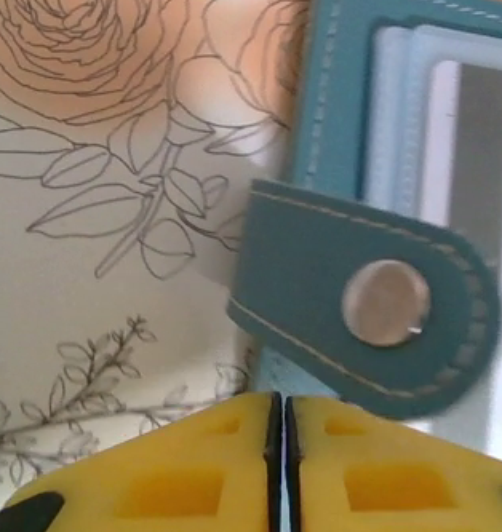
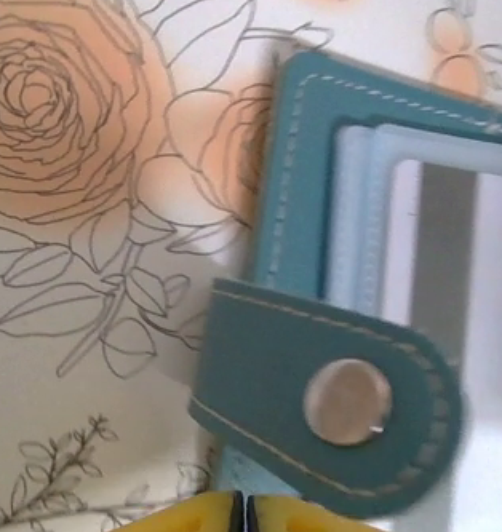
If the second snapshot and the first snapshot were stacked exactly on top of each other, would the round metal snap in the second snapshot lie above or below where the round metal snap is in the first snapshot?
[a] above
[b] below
[b]
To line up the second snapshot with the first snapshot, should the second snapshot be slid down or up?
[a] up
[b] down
[a]
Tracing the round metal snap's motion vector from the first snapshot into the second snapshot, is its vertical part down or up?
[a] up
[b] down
[b]
